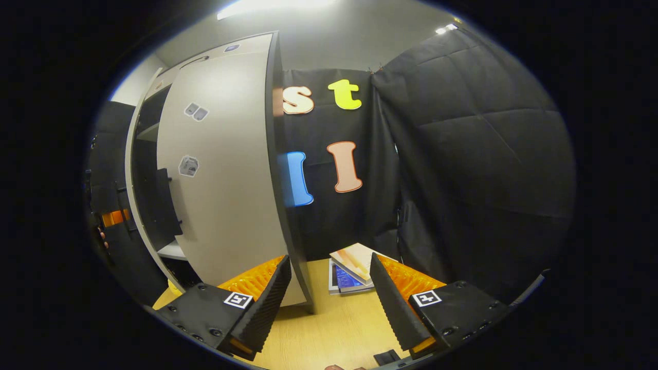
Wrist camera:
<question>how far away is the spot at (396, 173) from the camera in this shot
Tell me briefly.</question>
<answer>Depth: 36 inches.</answer>
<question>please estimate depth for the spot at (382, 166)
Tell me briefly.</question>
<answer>37 inches or so.</answer>
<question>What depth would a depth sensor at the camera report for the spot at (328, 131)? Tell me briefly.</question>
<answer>Somewhere near 33 inches.</answer>
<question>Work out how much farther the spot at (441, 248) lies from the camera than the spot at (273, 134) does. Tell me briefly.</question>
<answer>by 14 inches</answer>
